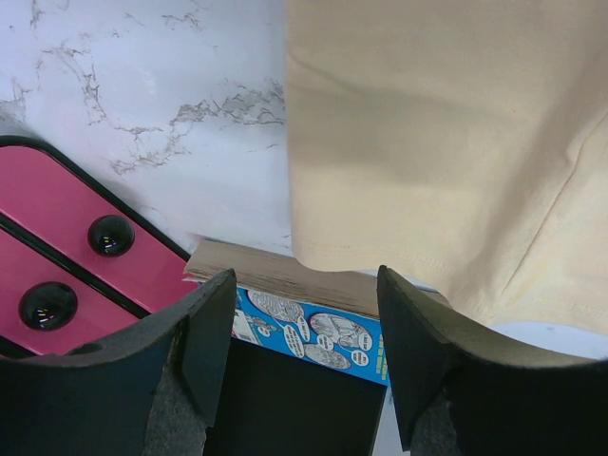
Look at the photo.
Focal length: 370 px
The direct distance between the case near [57, 223] and the box near [313, 332] works out to 0.20 meters.
The camera is separated from the point at [229, 155] by 0.21 meters.
The depth of the case near [57, 223] is 0.25 meters.
The image puts the box near [313, 332] at a depth of 0.29 meters.
Relative to the camera, the point at [190, 385] sits at a depth of 0.09 meters.
